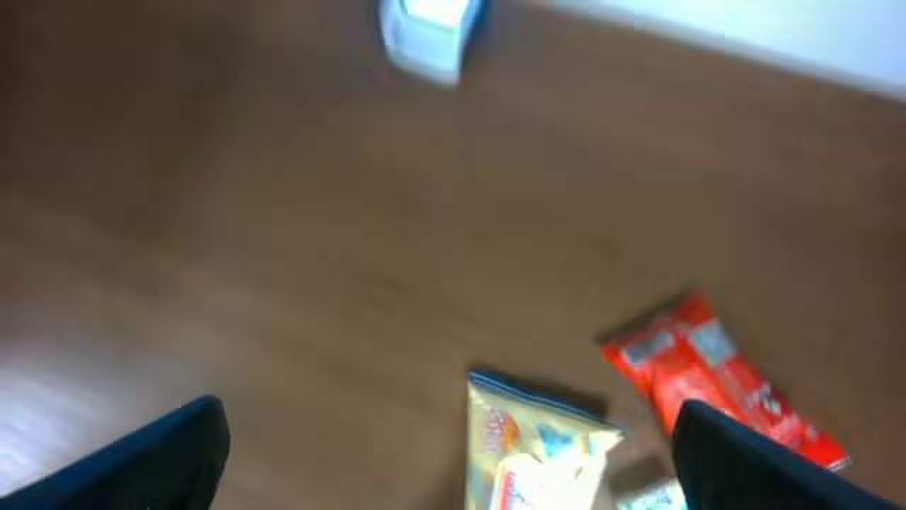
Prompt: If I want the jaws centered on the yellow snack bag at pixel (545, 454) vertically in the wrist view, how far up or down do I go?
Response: Down by 22.4 centimeters

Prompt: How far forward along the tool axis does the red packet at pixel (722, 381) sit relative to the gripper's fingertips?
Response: Approximately 22.6 centimeters

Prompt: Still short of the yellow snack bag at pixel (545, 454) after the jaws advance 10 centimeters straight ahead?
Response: Yep

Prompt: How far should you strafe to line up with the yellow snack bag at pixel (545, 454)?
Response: Right by 7.5 centimeters

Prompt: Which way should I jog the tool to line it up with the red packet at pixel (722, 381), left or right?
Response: Right

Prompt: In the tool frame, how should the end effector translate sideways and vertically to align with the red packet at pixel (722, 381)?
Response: Right by 22.3 centimeters and down by 18.0 centimeters

